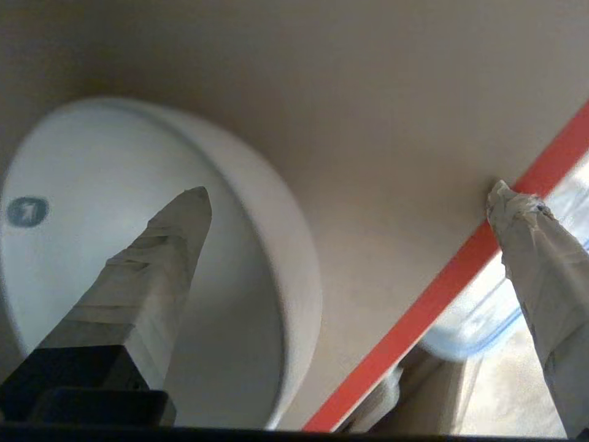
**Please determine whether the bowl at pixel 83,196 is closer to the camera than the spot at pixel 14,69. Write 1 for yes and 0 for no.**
1

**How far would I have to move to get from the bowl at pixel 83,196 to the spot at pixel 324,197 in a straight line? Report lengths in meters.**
The bowl at pixel 83,196 and the spot at pixel 324,197 sit about 0.090m from each other.

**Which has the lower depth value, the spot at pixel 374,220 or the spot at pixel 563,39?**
For the spot at pixel 374,220 versus the spot at pixel 563,39, closer to the camera is the spot at pixel 563,39.

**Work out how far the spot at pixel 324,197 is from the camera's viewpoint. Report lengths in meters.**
The photo places the spot at pixel 324,197 at a depth of 0.154m.

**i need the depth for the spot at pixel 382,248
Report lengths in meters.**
The distance from the camera to the spot at pixel 382,248 is 0.148m.

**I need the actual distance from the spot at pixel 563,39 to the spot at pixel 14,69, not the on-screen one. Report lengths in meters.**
Straight-line distance, the spot at pixel 563,39 to the spot at pixel 14,69: 0.268m.

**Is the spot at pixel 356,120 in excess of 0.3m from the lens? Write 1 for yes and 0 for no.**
0

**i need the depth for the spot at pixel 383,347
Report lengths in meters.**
Along the camera's viewing axis, the spot at pixel 383,347 is 0.154m out.

